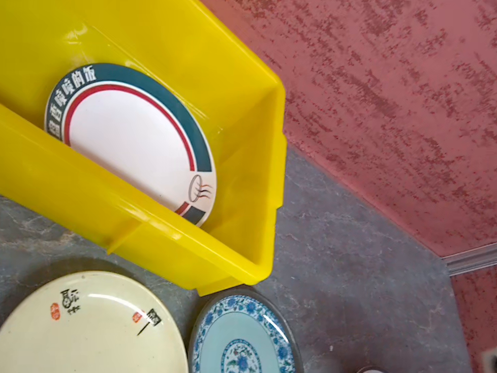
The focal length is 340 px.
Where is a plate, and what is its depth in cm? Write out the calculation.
Pixel: (135, 145)
Endpoints: (59, 80), (216, 178)
Span in the image = √((216 − 59)² + (178 − 80)²) = 185 px
True span ≈ 17.5 cm
Depth = focal length × true span / span in the image = 340 × 17.5 / 185 = 32.2 cm
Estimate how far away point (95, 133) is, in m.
0.320
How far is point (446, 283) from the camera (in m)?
0.748
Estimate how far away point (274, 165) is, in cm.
32.6
